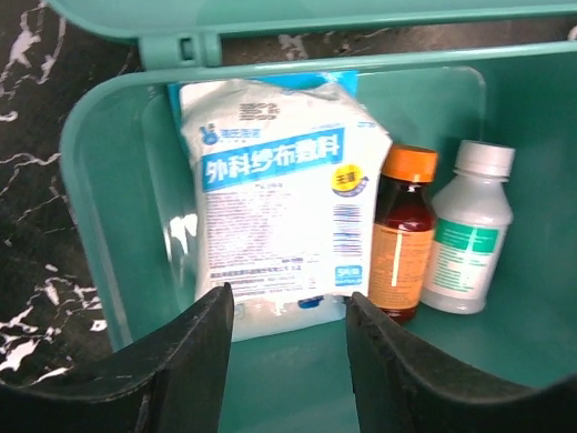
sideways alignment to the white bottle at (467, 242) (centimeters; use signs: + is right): 10.0
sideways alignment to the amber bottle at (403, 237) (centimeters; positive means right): 6.0
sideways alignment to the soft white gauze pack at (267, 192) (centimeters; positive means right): -1.1
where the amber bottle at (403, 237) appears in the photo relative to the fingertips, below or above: above
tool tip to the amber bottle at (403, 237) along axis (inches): 2.9
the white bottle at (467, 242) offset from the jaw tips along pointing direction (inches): 3.1
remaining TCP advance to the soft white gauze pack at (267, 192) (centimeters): 7.4
